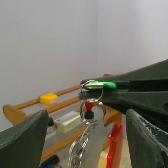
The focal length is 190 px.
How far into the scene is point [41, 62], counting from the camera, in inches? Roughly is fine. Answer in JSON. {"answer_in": 29}
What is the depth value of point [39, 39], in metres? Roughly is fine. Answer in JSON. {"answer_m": 0.71}
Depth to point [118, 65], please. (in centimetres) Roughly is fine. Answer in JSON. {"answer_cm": 90}
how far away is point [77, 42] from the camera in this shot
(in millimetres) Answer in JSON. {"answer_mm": 855}
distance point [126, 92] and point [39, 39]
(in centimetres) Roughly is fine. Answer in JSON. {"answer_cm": 62}
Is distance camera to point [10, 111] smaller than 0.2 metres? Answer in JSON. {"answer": false}
